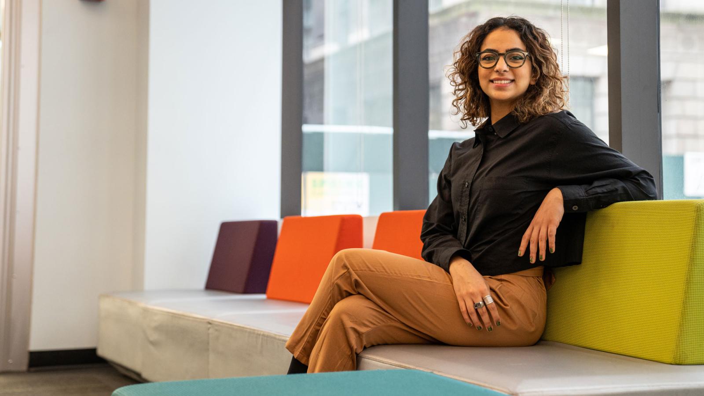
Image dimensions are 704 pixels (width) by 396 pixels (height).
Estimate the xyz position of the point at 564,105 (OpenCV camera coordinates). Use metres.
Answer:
(0.59, -0.26, 2.06)

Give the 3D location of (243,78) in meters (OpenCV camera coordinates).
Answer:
(-0.68, -0.75, 4.66)

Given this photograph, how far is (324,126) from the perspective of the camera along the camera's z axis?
4.63 m

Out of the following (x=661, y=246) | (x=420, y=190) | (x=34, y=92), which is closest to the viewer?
(x=661, y=246)

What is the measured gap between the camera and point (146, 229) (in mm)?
4340

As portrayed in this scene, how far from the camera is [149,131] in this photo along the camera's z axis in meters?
4.36

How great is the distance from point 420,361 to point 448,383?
2.19ft

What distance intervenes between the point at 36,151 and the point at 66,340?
1126mm

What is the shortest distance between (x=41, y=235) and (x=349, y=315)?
3.08 m

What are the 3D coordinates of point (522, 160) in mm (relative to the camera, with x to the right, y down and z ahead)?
(446, -98, 1952)

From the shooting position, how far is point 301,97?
4.72 meters

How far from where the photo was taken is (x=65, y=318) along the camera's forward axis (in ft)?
14.5

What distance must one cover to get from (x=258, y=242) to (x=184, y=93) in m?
1.08

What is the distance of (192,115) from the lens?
4.49 m

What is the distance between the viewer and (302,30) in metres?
4.80

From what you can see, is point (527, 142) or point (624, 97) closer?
point (527, 142)

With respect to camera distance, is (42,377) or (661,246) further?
(42,377)

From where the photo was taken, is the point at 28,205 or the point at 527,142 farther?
the point at 28,205

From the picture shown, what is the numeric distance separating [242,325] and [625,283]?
137cm

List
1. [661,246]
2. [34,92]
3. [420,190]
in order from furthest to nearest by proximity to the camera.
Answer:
[34,92] > [420,190] > [661,246]

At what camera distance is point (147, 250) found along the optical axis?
4.35m

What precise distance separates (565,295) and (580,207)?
27 centimetres

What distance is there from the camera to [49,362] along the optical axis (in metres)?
4.36
